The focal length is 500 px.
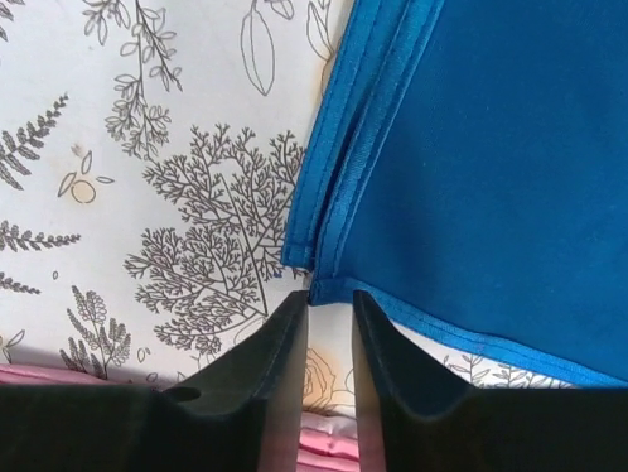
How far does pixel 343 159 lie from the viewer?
0.136 m

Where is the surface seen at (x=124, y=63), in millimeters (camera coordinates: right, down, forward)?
(-50, -46, 132)

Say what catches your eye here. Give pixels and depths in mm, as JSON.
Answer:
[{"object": "napkin", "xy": [560, 144], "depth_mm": 130}]

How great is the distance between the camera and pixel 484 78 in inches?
4.92

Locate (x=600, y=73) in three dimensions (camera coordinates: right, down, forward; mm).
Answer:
(73, -41, 121)

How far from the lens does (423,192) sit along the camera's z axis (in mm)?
140

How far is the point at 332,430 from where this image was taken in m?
0.175

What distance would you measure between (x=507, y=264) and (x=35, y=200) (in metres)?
0.144

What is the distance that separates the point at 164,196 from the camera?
148mm

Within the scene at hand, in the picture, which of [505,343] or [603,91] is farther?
[505,343]

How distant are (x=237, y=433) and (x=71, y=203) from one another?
12.6cm

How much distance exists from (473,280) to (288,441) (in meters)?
0.083

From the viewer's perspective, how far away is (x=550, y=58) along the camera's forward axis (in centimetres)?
12.1

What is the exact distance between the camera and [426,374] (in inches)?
3.28

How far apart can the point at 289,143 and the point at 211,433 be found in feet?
0.338

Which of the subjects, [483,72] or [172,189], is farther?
[172,189]

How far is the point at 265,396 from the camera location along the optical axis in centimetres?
7.2
